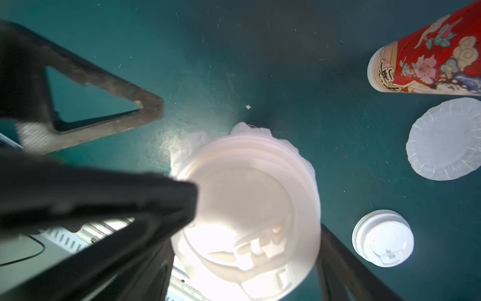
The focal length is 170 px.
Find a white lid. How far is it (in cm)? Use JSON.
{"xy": [383, 238], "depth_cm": 27.5}
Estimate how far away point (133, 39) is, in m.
0.245
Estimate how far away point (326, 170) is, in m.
0.273
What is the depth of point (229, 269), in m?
0.089
